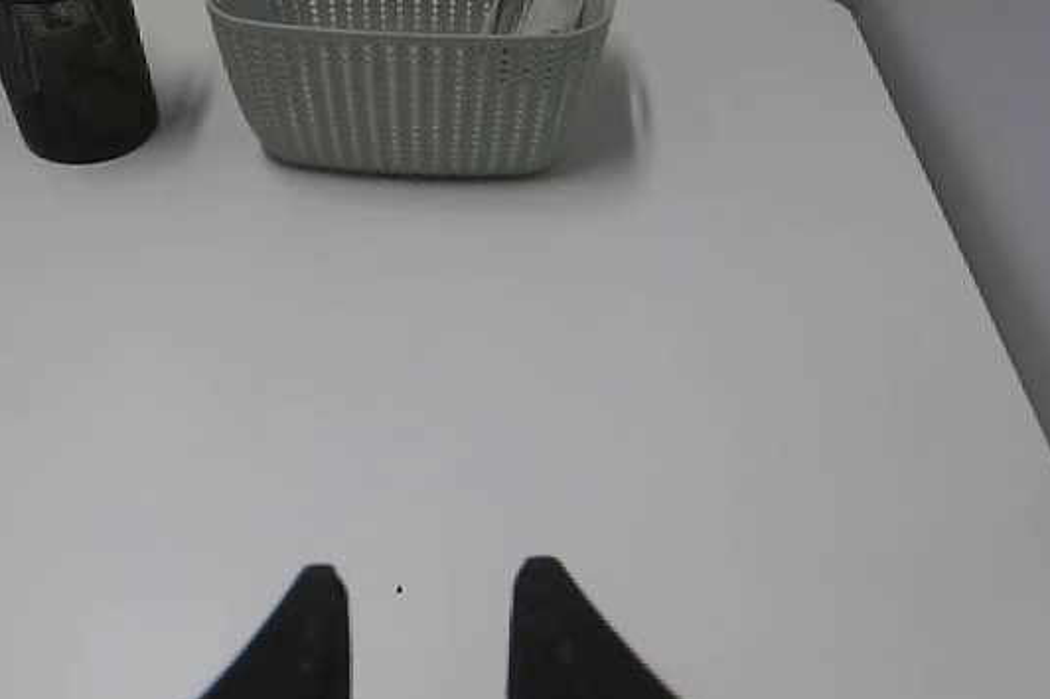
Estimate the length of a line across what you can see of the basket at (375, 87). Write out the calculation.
True span: about 17.4 cm
Opposite edges: (233, 87), (587, 87)
Apparent span = 587 - 233 = 354 px
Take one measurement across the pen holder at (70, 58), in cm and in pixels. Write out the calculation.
True span: about 7.0 cm
Opposite edges: (6, 88), (142, 54)
Apparent span = sqrt((142 - 6)^2 + (88 - 54)^2) = 140 px
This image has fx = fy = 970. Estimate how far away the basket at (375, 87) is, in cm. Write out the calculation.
Distance = focal length * true span / apparent span = 970 * 17.4 / 354 = 47.7 cm
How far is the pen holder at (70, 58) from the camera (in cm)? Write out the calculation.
Distance = focal length * true span / apparent span = 970 * 7.0 / 140 = 48.5 cm
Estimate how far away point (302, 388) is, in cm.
42.5
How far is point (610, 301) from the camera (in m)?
0.456
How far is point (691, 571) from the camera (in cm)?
36.9
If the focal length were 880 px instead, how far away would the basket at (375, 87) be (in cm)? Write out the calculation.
Distance = focal length * true span / apparent span = 880 * 17.4 / 354 = 43.3 cm
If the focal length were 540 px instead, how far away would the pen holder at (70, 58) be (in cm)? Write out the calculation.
Distance = focal length * true span / apparent span = 540 * 7.0 / 140 = 27.0 cm
